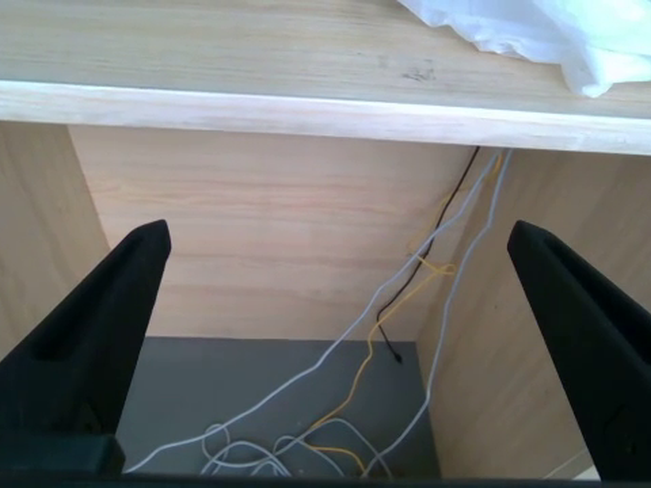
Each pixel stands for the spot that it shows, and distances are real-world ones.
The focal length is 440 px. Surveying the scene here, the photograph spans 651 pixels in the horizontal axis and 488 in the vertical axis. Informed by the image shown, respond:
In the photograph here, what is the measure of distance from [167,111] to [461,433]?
0.91m

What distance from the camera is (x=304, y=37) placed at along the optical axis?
221 millimetres

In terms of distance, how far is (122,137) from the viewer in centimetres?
73.7

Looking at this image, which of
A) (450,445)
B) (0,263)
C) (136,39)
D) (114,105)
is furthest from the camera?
(450,445)

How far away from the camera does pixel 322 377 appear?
1.10 m

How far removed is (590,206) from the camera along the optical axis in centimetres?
57.1

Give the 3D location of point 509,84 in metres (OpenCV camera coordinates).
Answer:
(0.079, -0.068, 0.198)

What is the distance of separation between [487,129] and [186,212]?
742 mm

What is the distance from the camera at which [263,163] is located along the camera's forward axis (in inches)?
30.89

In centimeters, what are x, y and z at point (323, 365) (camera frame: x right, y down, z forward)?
(-0.4, 30.0, 112.0)

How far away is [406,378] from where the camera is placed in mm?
1117

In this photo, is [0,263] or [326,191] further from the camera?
[326,191]

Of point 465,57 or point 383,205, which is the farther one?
point 383,205

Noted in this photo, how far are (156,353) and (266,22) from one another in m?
1.02

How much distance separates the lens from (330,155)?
779 millimetres

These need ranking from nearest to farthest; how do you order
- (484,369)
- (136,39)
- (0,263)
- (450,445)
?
(136,39) < (0,263) < (484,369) < (450,445)

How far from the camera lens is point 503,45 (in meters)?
0.21

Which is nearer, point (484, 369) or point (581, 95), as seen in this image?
point (581, 95)

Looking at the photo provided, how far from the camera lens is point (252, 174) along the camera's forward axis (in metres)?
0.80

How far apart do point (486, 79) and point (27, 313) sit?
0.66 m

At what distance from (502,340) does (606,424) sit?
28.48 inches

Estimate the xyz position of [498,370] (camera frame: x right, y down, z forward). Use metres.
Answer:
(0.292, 0.214, 0.772)

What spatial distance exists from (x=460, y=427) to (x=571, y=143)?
84.6 cm
